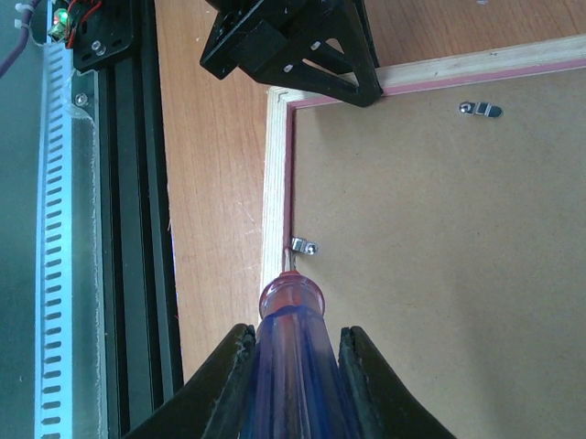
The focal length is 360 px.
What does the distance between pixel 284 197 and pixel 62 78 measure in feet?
0.90

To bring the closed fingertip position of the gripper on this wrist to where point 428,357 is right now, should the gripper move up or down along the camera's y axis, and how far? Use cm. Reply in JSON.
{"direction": "down", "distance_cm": 4.6}

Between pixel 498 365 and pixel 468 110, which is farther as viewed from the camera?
pixel 468 110

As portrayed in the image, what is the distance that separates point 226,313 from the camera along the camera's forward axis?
24.6cm

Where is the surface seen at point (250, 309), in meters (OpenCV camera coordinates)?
(-0.028, 0.062, 0.241)

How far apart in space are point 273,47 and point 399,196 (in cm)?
11.7

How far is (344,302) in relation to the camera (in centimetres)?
22.2

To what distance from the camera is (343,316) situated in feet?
0.72

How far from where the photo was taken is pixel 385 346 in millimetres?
210

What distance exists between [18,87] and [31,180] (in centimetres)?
11.4

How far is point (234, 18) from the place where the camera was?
16.7 centimetres

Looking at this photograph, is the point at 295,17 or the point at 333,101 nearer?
the point at 295,17

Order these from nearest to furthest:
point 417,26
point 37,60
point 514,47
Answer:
point 514,47, point 417,26, point 37,60

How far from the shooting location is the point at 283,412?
60mm

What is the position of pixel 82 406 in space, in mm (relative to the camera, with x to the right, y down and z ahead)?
(-156, 141, 264)

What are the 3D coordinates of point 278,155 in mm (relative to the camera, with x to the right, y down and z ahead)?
(-10, -43, 247)

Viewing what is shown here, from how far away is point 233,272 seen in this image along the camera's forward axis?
0.824 feet

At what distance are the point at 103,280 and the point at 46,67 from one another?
24.0 centimetres

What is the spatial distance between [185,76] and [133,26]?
0.250 feet

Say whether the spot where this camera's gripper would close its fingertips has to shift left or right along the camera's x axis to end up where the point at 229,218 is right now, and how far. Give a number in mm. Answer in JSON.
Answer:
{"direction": "left", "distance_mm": 48}

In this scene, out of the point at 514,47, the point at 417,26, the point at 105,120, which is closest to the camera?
the point at 514,47

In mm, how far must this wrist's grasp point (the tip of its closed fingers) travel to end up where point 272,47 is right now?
134

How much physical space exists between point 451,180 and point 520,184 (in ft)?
0.12

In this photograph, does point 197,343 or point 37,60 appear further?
point 37,60

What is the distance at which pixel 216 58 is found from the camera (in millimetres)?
170

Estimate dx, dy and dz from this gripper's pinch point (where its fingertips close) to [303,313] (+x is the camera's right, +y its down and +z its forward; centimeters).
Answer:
(0.1, -0.7, 0.1)

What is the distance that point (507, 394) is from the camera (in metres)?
0.19
